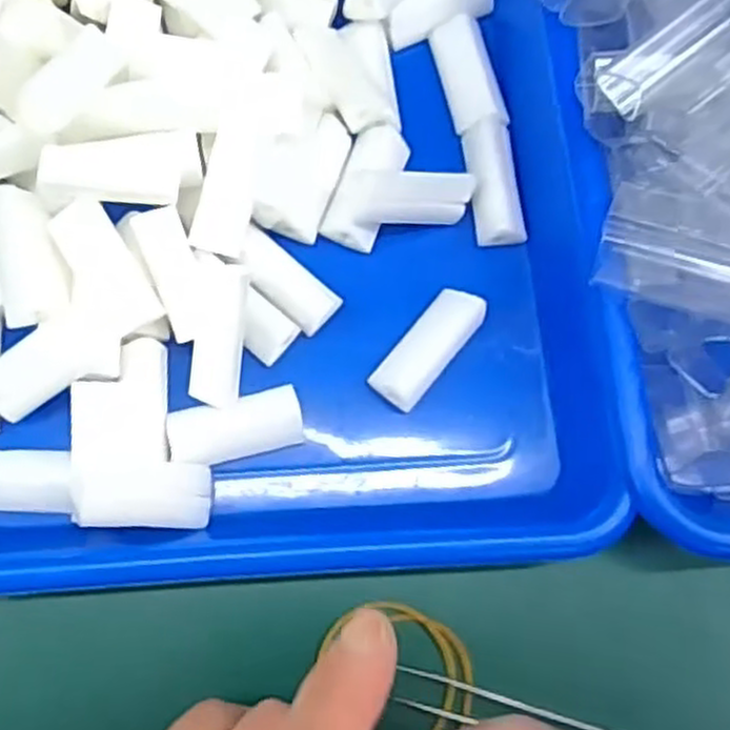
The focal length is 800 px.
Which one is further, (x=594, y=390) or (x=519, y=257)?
(x=519, y=257)

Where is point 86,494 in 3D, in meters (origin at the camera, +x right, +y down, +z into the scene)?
(-0.084, 0.039, 0.235)

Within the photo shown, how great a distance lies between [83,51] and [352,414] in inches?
6.22

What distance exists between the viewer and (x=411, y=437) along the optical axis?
0.952ft

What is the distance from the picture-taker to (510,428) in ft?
0.967

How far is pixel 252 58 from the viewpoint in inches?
11.70

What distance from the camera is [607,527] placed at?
0.267 metres

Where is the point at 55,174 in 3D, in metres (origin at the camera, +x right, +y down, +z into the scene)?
(-0.102, -0.063, 0.251)

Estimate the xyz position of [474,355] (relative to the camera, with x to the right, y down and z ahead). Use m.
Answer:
(0.039, -0.004, 0.298)

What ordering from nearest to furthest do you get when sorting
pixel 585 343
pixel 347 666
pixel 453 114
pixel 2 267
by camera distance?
pixel 347 666 → pixel 2 267 → pixel 585 343 → pixel 453 114

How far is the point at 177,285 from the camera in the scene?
0.267m

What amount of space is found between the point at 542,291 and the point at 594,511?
0.083m

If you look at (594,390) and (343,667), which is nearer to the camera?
(343,667)

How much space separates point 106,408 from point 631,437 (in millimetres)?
171

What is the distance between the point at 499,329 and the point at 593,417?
0.150 feet

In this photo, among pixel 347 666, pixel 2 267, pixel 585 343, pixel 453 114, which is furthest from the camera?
pixel 453 114

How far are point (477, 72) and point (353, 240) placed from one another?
8.4cm

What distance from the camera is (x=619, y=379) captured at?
0.901ft

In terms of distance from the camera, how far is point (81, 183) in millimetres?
255

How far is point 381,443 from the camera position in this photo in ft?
0.941

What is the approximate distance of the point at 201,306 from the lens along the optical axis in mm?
268

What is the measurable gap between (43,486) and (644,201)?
0.227 m

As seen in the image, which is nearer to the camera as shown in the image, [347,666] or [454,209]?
[347,666]
